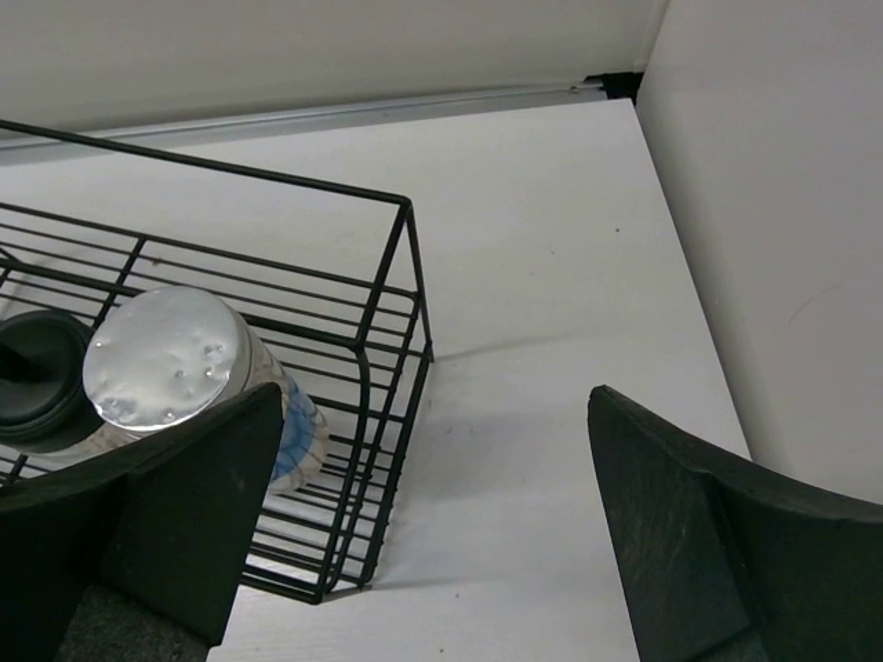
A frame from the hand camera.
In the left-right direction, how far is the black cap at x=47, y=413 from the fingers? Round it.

Left by 17cm.

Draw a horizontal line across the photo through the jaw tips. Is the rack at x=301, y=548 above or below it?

Below.

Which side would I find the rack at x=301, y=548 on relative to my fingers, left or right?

Left.

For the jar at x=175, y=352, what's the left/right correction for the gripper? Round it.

Left by 9cm.

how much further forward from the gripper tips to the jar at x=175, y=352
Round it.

~3cm.

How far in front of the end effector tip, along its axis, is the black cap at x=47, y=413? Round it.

~4cm.

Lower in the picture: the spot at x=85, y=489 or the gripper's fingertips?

The spot at x=85, y=489.

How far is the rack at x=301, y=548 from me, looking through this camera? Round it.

~43cm.

